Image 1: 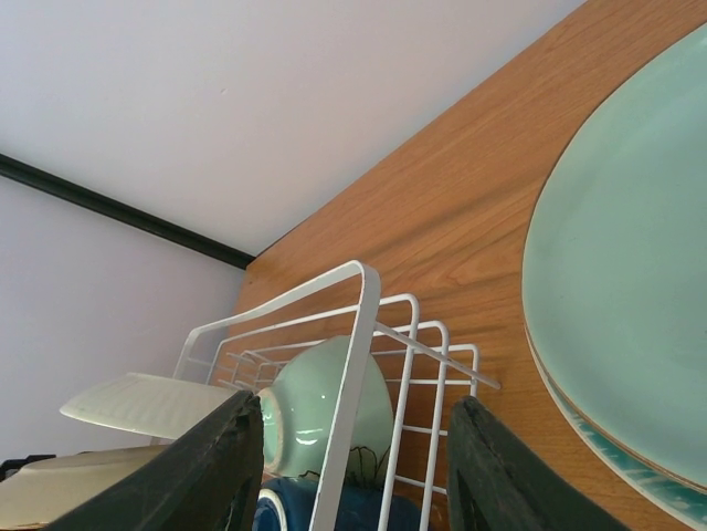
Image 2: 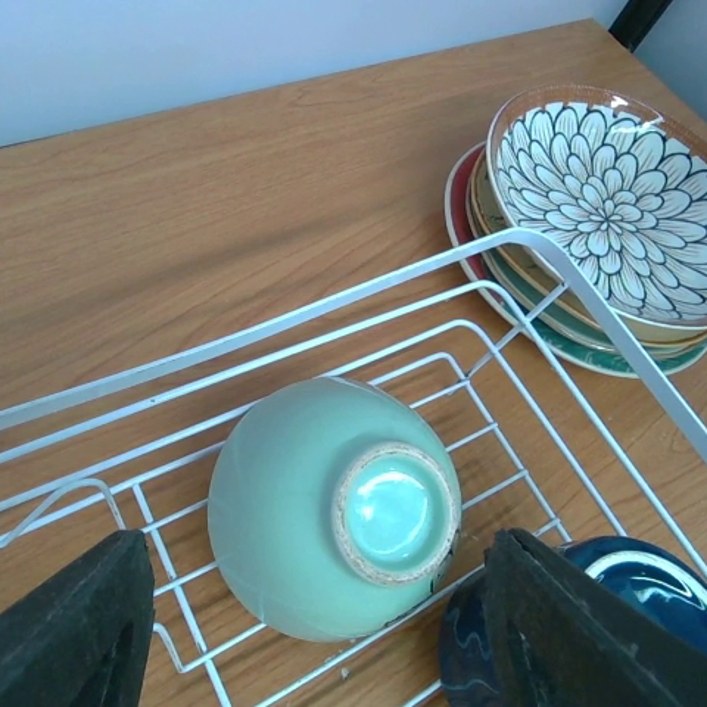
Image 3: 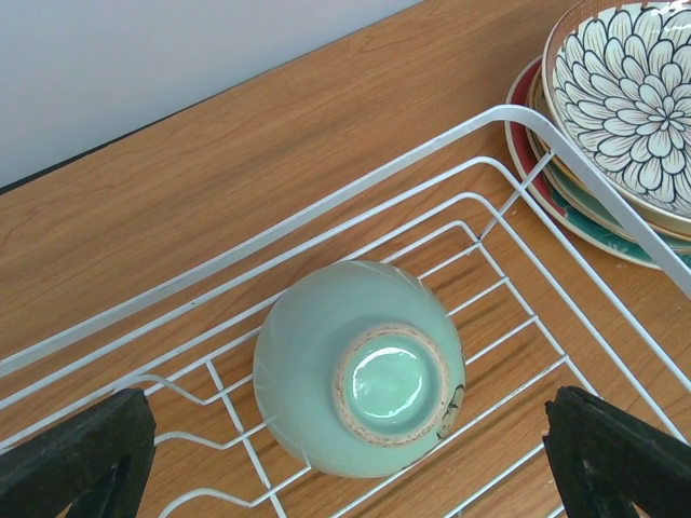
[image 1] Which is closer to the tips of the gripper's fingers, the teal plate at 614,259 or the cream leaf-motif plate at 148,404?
The teal plate.

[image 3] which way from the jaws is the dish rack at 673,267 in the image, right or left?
Right.

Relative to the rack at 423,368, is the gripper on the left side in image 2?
Yes.

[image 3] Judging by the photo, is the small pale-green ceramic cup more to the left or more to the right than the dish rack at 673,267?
Left.

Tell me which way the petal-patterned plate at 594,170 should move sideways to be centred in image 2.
Left.

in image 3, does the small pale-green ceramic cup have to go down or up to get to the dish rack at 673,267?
Up.

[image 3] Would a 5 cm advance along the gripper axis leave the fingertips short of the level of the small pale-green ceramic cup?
Yes.

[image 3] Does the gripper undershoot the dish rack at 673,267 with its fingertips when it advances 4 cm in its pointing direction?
Yes.

